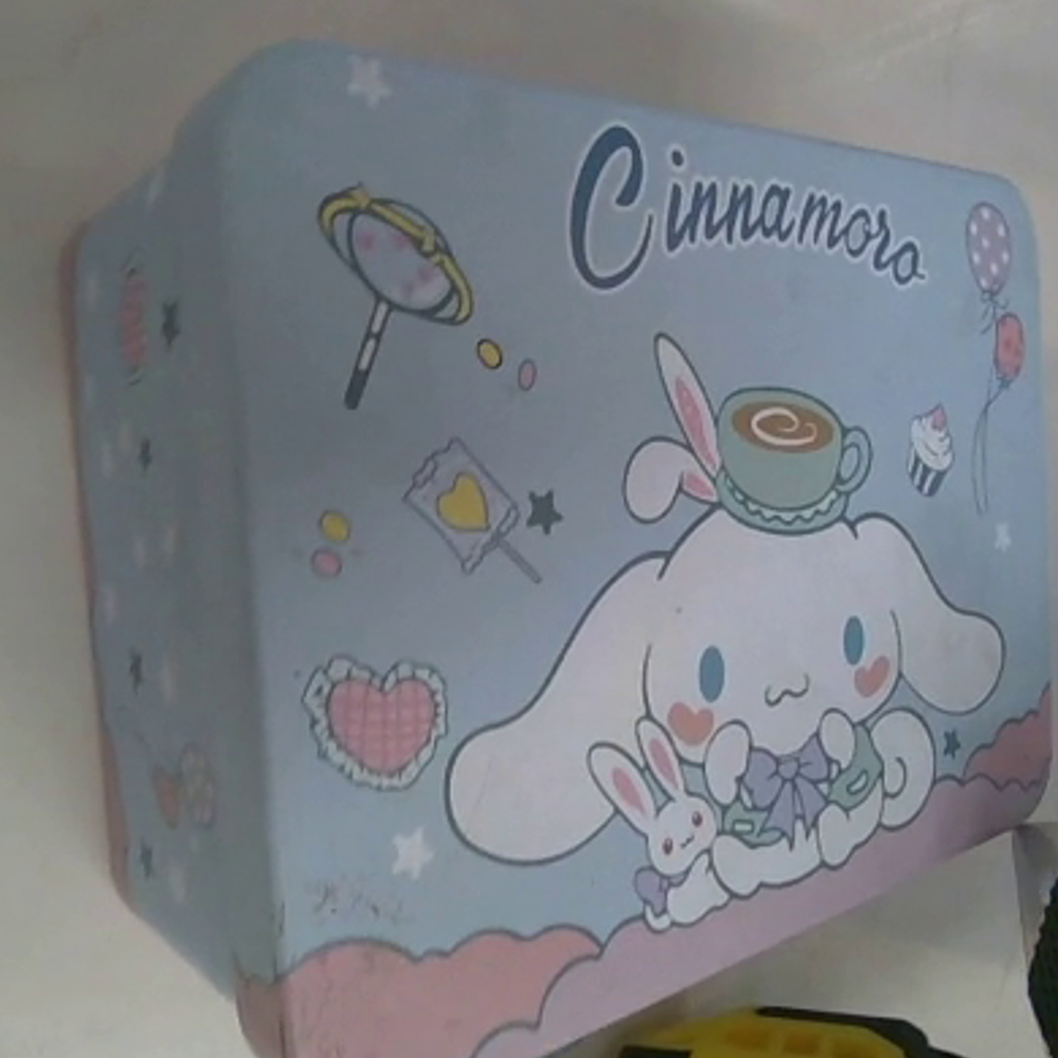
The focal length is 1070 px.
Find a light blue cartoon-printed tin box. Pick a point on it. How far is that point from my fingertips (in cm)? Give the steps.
Where the fingertips would meet: pixel (496, 935), depth ≈ 9.4 cm
Light blue cartoon-printed tin box: pixel (587, 514), depth ≈ 14.5 cm
Ahead = object depth - fingertip depth = 14.5 - 9.4 = 5.1 cm
Right of the fingertips ≈ 1.3 cm
Down from the fingertips ≈ -3.8 cm
Total distance = sqrt(ahead^2 + right^2 + down^2) = sqrt(5.1^2 + 1.3^2 + (-3.8)^2) = 6.5 cm
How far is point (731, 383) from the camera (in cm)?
16.2
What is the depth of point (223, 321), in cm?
12.0
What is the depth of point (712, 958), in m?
0.161
